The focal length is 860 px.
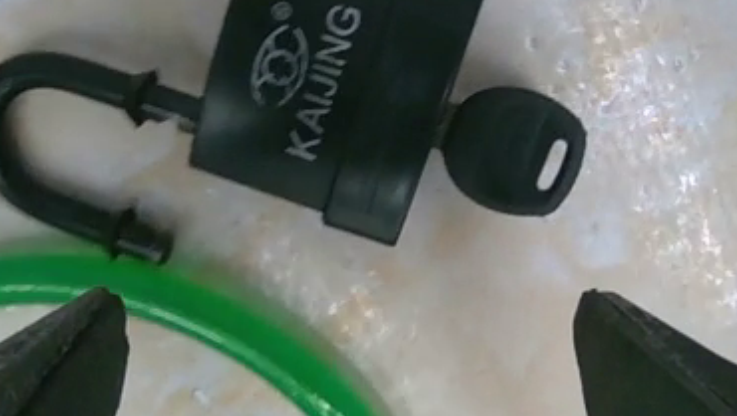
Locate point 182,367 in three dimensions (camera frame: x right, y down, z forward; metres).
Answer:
(-0.046, 0.040, 0.216)

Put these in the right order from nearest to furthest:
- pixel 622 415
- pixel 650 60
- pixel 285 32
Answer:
pixel 622 415 → pixel 285 32 → pixel 650 60

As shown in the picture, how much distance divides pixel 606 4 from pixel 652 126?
30 mm

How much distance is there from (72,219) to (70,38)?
42 millimetres

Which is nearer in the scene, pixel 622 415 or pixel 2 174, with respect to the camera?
pixel 622 415

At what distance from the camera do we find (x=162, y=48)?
0.20 m

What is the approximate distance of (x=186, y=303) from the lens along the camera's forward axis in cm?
20.8

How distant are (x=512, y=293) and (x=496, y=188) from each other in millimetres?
38

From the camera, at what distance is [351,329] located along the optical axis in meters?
0.21

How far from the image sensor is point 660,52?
19.1 cm

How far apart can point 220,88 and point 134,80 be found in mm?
25

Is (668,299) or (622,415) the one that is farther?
(668,299)

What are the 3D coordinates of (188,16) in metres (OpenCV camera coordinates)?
(-0.041, -0.043, 0.194)

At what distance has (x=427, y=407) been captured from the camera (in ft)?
0.71

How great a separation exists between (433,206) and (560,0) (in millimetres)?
55

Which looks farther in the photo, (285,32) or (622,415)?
(285,32)

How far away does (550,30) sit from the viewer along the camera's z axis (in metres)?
0.19

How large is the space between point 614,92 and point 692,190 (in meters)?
0.03

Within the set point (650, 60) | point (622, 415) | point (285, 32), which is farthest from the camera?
point (650, 60)

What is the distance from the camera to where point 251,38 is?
17.0 cm

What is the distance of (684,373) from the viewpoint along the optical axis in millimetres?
103

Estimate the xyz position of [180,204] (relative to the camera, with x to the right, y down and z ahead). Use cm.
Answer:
(-4.4, -0.1, 20.5)

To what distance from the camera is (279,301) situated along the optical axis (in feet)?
0.69
